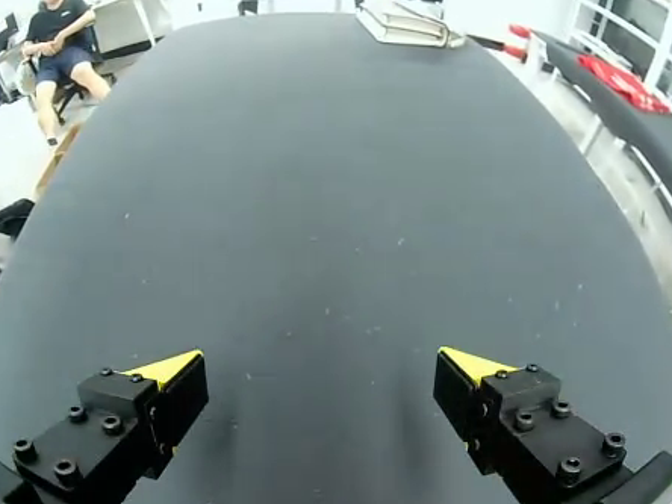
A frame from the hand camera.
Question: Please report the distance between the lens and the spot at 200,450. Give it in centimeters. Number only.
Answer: 14

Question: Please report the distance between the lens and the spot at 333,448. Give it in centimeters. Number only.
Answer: 15

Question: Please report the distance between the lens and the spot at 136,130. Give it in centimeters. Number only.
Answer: 30

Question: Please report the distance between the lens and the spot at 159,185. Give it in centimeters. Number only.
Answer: 25

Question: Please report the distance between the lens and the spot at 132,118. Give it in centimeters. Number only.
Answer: 32

